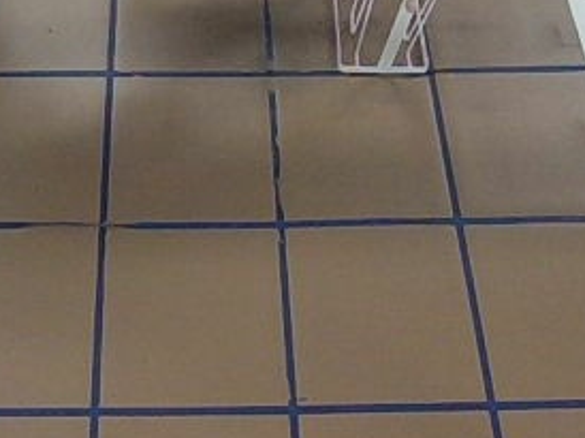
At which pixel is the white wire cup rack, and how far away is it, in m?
(383, 3), 1.232 m
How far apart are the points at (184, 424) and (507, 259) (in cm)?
46.7
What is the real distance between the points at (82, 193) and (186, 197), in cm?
14.4
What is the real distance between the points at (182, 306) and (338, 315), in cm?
19.8
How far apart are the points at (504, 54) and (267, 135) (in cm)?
38.9
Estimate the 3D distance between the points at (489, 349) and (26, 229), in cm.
61.2
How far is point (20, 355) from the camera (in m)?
0.978
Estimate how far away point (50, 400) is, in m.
0.951
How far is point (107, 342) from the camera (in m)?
0.984
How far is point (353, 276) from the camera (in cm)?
102.5
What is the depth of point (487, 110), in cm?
114.6
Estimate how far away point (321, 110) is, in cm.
114.9
